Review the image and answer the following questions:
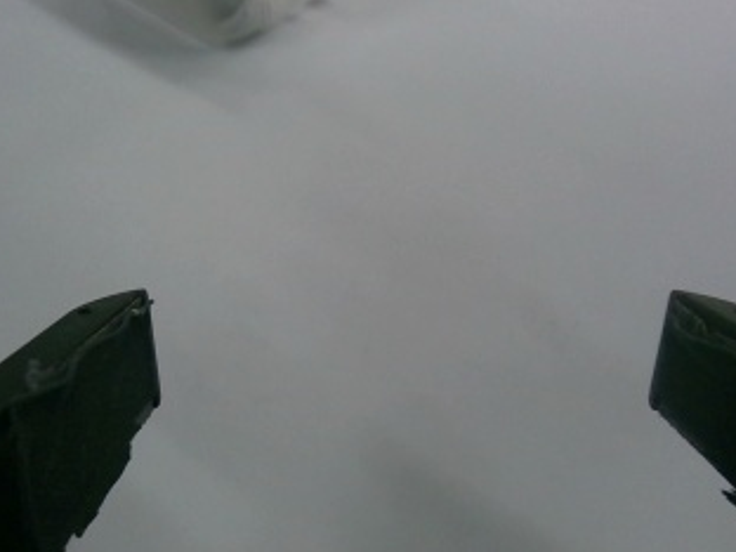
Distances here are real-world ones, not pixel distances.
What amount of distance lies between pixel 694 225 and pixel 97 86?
0.283 metres

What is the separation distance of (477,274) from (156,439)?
0.122 m

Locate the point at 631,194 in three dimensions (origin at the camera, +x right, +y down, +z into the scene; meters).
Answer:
(0.111, -0.034, 0.218)

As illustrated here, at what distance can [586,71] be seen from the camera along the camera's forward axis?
0.891 feet

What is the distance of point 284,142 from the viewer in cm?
23.3

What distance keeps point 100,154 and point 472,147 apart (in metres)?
0.168

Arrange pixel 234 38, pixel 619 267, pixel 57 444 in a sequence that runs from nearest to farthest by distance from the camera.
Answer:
1. pixel 57 444
2. pixel 619 267
3. pixel 234 38

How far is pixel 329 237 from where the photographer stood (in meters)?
0.200

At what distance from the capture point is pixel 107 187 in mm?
215

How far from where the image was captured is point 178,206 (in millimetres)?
209

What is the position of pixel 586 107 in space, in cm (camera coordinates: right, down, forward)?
(10.7, -8.3, 25.4)

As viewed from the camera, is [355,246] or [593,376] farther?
[355,246]

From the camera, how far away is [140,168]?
0.222 meters

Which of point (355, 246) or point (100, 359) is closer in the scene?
point (100, 359)

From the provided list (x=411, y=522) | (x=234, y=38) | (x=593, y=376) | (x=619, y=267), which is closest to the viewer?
(x=411, y=522)

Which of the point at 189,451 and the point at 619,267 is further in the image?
the point at 619,267

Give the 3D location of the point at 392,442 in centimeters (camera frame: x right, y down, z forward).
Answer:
(0.7, 5.0, 15.4)

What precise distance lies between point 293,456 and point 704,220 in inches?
7.31

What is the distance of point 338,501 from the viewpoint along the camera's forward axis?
144 mm

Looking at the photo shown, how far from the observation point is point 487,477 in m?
0.149

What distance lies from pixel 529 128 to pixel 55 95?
0.233 m

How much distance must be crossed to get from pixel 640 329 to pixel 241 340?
138 millimetres

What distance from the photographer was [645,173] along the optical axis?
0.226m
